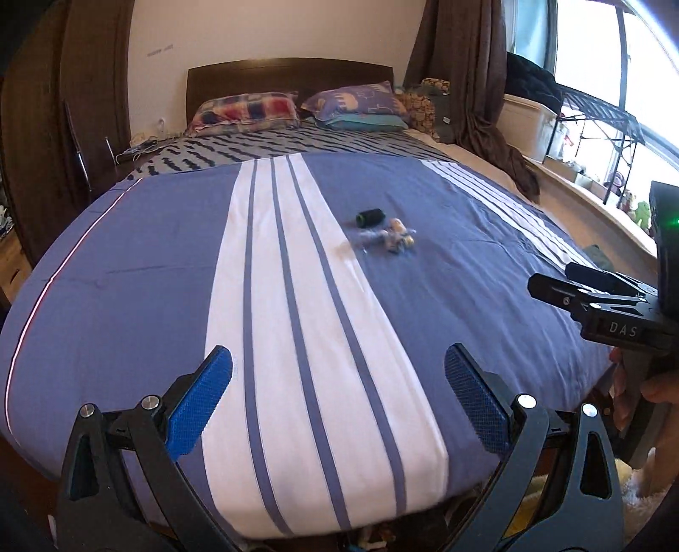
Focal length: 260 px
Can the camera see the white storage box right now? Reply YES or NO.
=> YES
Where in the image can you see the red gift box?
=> not found
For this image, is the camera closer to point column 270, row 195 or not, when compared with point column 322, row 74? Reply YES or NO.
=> YES
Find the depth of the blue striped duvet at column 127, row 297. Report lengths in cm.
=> 27.6 cm
